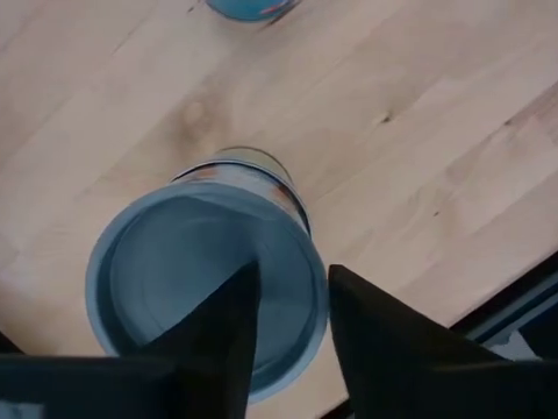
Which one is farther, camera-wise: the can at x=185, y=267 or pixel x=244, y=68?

pixel x=244, y=68

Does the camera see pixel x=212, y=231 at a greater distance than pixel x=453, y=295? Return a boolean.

False

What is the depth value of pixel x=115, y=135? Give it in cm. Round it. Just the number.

23

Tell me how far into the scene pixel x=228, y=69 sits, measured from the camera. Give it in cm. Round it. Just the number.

23

